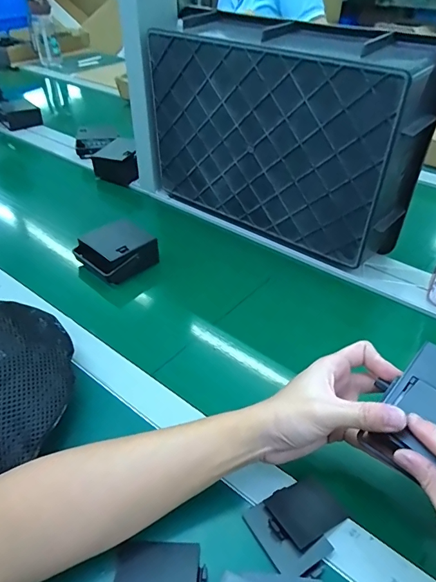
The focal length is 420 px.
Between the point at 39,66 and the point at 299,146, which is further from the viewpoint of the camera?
the point at 39,66

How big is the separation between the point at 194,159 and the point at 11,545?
0.575 m

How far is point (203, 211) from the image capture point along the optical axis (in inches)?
28.49

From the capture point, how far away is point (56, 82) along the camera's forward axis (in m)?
1.694

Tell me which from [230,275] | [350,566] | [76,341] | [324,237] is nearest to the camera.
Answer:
[350,566]

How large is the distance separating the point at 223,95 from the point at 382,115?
22.4cm

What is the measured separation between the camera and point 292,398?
0.323 m

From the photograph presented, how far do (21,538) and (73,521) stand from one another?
3.3cm

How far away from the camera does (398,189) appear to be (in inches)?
21.51

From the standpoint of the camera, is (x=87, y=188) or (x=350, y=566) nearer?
(x=350, y=566)

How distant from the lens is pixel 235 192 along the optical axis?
25.77 inches

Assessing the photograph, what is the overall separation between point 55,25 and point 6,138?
2.685ft

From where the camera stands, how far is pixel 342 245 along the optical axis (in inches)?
22.55

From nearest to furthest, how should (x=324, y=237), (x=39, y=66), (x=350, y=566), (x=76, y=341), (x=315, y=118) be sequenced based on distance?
(x=350, y=566), (x=76, y=341), (x=315, y=118), (x=324, y=237), (x=39, y=66)

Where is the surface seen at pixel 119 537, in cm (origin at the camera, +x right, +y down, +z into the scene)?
(-7.4, 18.6, 30.1)

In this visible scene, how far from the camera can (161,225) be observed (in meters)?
0.891

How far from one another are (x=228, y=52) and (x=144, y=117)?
0.224 meters

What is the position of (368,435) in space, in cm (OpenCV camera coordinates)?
(12.1, 11.7, 32.7)

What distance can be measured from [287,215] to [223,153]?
0.448 ft

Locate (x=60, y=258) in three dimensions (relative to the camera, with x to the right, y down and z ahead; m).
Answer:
(-0.412, -0.081, 1.094)

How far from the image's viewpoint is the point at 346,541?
314 mm

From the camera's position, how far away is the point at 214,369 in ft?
3.574
